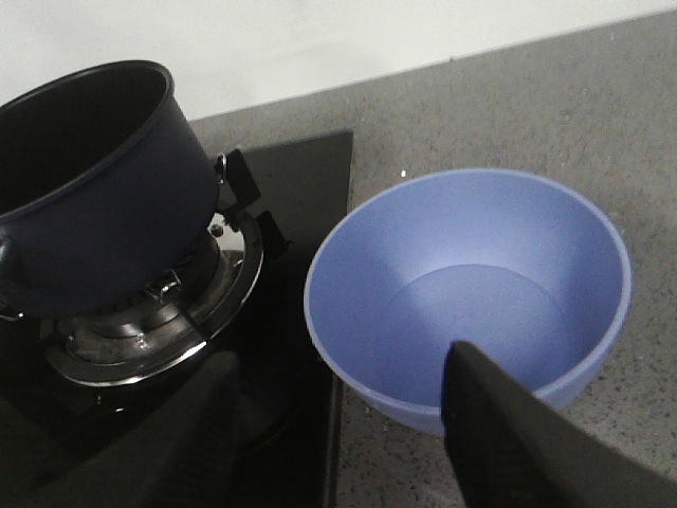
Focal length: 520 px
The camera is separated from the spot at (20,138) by 34 centimetres.
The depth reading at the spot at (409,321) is 31 centimetres.
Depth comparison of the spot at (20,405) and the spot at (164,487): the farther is the spot at (20,405).
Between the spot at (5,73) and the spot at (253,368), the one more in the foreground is the spot at (253,368).
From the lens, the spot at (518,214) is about 29 centimetres away.
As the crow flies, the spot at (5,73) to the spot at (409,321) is 55 centimetres.
